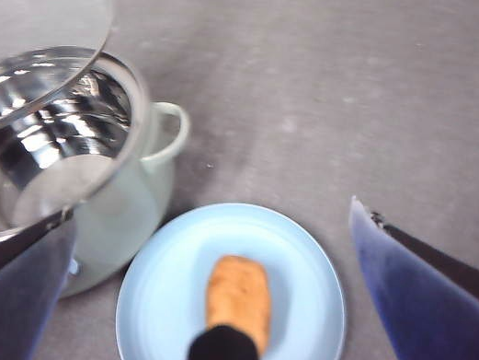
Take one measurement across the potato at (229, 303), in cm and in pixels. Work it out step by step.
Real span ≈ 5.3 cm
Opposite edges: (206, 302), (270, 307)
Span in the image = sqrt((270 - 206)^2 + (307 - 302)^2) = 64 px
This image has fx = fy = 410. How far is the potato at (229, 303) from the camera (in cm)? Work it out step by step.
Distance from the camera = focal length * real span / span in the image = 410 * 5.3 / 64 = 34.0 cm
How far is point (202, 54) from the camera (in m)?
0.631
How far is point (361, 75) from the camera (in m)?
0.559
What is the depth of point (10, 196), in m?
0.464
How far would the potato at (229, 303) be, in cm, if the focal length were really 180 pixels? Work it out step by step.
Distance from the camera = focal length * real span / span in the image = 180 * 5.3 / 64 = 14.9 cm
